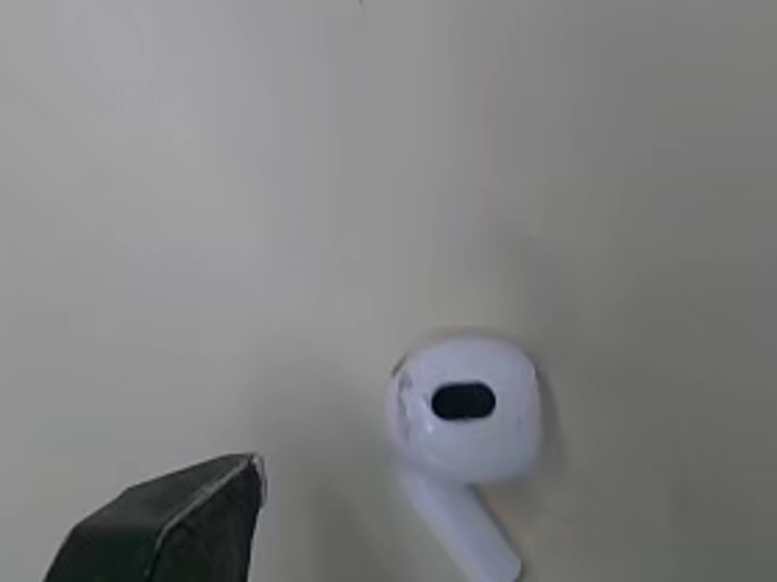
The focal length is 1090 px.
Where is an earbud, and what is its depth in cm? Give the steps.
Pixel: (463, 399)
Edges: (399, 466), (533, 466)
Size in the image = 533 − 399 = 134 px
True size ≈ 1.5 cm
Distance = focal length × true size / size in the image = 1090 × 1.5 / 134 = 12.2 cm
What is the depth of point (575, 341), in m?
0.118
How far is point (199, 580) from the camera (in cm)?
8.3
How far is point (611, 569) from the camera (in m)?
0.128
